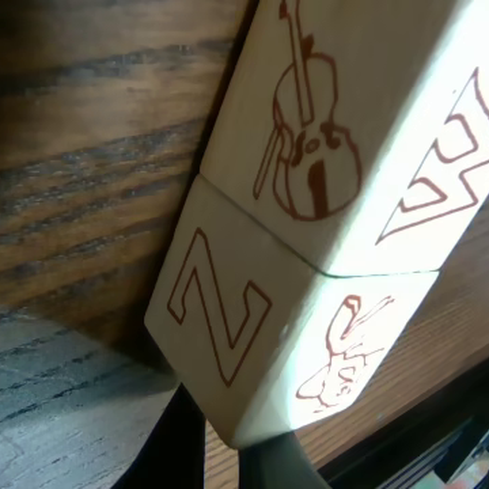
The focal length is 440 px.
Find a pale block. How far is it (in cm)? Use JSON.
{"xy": [275, 333], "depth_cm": 5.9}
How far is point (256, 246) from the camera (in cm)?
6.1
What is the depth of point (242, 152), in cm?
6.2
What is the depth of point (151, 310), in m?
0.08
